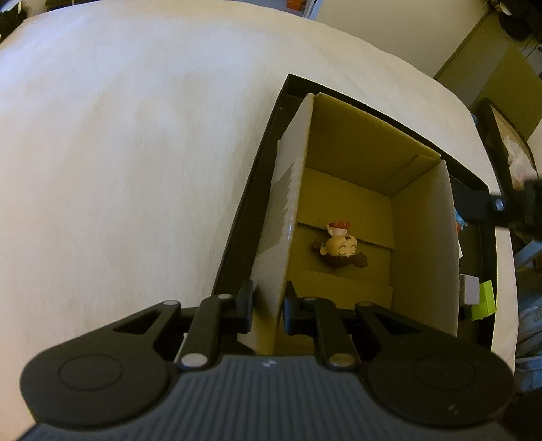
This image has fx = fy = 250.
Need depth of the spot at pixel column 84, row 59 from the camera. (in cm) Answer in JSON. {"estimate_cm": 27.9}
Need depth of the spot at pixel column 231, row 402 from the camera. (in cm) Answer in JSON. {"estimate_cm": 4.4}
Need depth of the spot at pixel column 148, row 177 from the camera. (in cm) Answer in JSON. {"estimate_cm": 23.2}
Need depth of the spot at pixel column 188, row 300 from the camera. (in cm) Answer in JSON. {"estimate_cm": 20.1}
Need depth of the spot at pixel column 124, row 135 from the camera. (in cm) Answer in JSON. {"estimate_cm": 24.3}
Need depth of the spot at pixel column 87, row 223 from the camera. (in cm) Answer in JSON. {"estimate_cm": 20.0}
